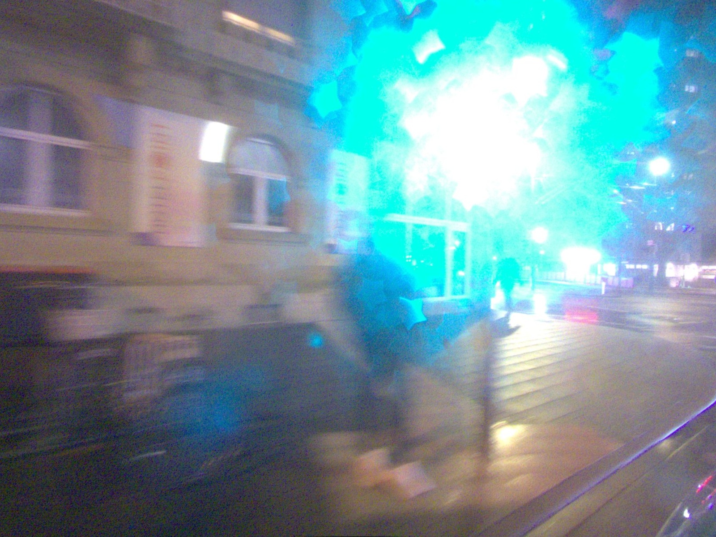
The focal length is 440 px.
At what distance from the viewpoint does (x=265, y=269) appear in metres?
8.69

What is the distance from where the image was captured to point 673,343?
8690 mm

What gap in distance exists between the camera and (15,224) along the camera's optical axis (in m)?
6.17

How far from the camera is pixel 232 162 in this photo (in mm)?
8196

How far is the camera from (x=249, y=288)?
8479 mm

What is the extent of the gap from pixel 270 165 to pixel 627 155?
73.8 m

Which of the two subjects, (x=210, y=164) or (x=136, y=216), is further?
(x=210, y=164)

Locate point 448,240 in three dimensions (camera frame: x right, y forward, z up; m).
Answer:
(2.55, 12.60, 0.77)

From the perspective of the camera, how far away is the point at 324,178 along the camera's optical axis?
954 cm

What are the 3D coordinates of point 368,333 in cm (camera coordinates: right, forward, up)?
(21, 819, -116)

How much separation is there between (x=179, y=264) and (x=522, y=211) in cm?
7599

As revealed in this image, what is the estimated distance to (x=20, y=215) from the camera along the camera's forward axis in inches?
244

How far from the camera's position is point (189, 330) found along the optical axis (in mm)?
7611

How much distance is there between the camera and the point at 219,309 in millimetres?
8113

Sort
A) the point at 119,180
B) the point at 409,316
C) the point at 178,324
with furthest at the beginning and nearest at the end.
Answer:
the point at 409,316 → the point at 178,324 → the point at 119,180

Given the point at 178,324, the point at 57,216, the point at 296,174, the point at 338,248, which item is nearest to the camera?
the point at 57,216

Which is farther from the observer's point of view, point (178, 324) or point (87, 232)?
point (178, 324)

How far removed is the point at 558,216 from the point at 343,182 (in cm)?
6573

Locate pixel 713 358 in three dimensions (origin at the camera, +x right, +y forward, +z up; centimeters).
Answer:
(589, 742, -143)

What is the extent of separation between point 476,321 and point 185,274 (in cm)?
659

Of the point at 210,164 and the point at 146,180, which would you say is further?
the point at 210,164

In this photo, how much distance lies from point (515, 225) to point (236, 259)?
77476 mm

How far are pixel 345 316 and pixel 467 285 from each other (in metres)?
4.85
